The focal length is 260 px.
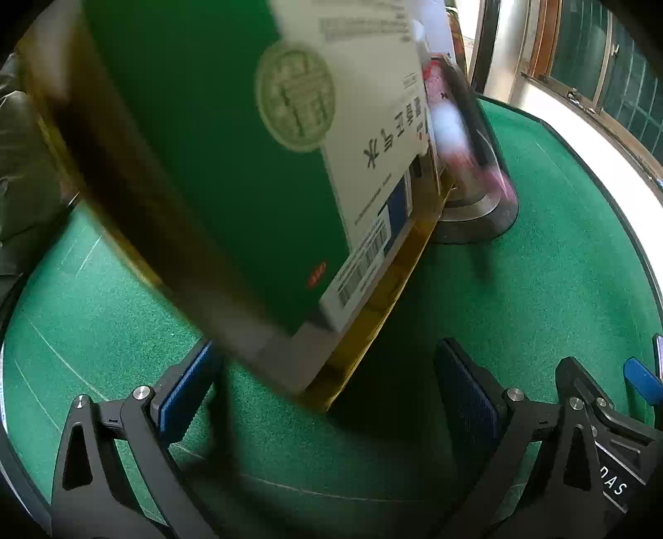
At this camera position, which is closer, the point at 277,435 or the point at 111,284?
the point at 277,435

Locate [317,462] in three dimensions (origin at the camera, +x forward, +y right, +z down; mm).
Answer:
(81, -4, 76)

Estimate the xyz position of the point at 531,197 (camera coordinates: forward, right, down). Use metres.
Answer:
(0.184, 0.199, -0.073)

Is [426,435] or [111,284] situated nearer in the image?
[426,435]

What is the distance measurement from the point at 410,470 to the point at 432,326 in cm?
6.9

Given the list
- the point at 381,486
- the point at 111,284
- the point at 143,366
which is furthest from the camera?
the point at 111,284

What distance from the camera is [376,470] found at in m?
0.079

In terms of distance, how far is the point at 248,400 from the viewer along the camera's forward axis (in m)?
0.096

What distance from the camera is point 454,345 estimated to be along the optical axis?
92 millimetres

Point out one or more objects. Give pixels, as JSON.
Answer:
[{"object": "carton", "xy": [232, 166]}]

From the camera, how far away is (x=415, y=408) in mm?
94

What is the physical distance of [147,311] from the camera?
0.393ft

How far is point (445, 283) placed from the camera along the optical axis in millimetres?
130

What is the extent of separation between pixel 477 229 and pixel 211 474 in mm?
206

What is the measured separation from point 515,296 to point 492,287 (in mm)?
18

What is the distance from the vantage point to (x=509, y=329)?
11.2cm

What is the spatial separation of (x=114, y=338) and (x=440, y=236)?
211 millimetres

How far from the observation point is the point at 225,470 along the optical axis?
0.076m
